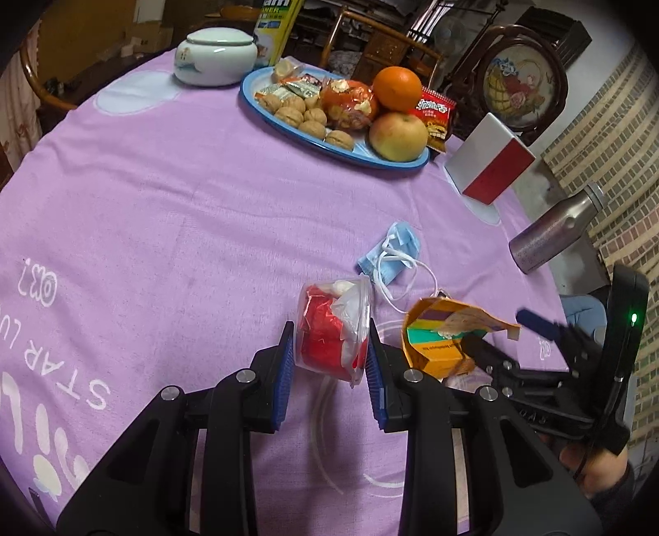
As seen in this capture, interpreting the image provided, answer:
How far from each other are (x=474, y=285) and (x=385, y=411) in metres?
0.262

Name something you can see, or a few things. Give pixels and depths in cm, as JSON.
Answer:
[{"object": "purple tablecloth", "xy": [164, 205], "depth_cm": 17.3}]

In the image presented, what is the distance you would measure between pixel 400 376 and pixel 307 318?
0.177 ft

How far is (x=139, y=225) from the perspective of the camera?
0.514 ft

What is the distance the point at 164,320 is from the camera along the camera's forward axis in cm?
13.6

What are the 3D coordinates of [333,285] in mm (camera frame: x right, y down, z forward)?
(2, 10, 121)

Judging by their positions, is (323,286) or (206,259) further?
(206,259)

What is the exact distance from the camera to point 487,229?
363 millimetres

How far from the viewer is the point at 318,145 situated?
0.256 metres

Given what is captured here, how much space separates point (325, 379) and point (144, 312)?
130 mm

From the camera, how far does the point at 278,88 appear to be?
0.305 meters

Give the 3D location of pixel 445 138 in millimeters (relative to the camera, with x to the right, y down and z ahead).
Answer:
(192, -211, 356)

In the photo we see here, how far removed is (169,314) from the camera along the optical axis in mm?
139

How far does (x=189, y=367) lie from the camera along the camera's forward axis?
129 millimetres

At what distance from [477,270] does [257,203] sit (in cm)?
27.3

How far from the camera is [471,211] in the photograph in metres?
0.369

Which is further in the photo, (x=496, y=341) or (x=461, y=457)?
(x=496, y=341)

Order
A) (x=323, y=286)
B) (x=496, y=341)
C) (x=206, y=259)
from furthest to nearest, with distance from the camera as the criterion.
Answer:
(x=496, y=341) > (x=206, y=259) > (x=323, y=286)
